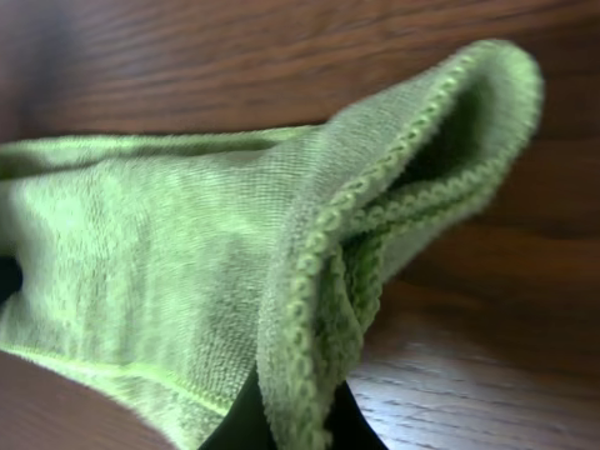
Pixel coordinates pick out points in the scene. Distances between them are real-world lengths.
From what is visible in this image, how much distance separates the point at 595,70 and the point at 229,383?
0.142 metres

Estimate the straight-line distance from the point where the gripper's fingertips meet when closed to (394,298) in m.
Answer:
0.046

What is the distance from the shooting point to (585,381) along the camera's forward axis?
0.336 ft

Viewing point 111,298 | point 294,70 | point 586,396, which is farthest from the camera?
point 111,298

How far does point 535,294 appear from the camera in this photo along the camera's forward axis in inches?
4.28

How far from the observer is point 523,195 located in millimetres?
112

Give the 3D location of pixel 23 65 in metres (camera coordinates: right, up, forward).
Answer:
(-0.168, 0.097, 0.240)

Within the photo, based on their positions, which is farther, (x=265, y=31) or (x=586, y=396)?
(x=265, y=31)

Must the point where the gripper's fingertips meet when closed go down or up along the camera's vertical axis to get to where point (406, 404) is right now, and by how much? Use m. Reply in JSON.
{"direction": "down", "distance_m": 0.020}

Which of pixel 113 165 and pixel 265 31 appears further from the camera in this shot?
pixel 113 165

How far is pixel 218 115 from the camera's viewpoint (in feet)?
0.540

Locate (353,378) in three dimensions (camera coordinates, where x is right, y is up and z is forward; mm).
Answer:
(17, -49, 131)

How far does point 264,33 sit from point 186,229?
82 millimetres

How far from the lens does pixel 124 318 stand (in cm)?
17.2

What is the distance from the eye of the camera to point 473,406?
4.48 inches

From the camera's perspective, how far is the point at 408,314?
0.124 metres

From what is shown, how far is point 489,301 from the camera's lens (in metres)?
0.114

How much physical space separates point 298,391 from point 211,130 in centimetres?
12.4

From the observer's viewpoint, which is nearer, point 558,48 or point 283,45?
point 558,48

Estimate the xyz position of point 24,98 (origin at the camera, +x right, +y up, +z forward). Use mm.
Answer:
(-165, 76, 237)

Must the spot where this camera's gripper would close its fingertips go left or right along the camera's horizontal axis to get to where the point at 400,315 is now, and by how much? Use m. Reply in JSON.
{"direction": "right", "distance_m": 0.033}

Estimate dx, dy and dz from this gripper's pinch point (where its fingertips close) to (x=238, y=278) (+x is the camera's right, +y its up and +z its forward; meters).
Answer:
(-0.020, 0.016, 0.049)

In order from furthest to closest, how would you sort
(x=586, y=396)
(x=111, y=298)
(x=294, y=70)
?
(x=111, y=298) → (x=294, y=70) → (x=586, y=396)

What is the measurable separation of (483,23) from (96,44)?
0.607ft

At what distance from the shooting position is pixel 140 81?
0.189 m

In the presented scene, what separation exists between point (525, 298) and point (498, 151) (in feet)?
0.132

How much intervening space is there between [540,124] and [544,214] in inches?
0.97
